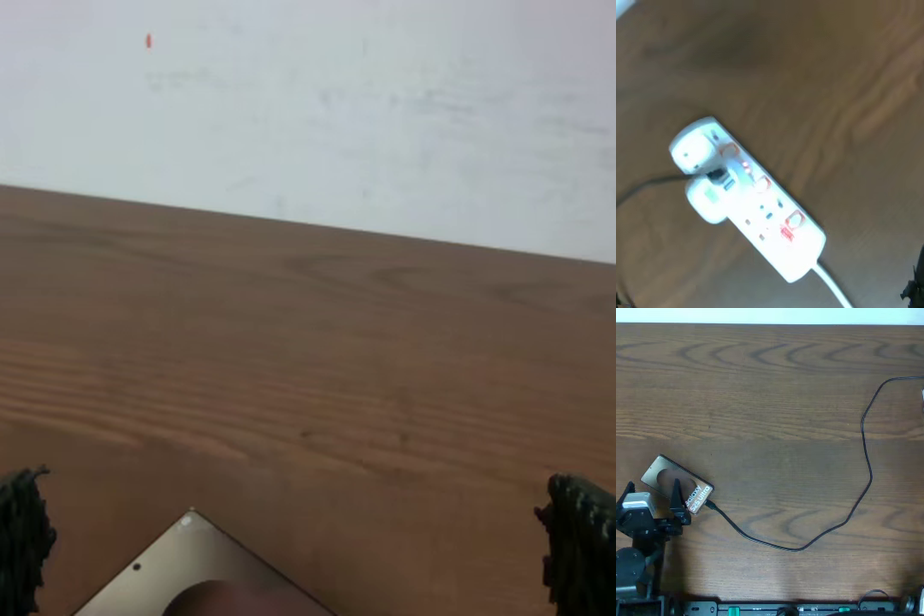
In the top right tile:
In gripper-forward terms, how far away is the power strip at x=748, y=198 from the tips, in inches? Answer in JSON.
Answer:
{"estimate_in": 9.1}
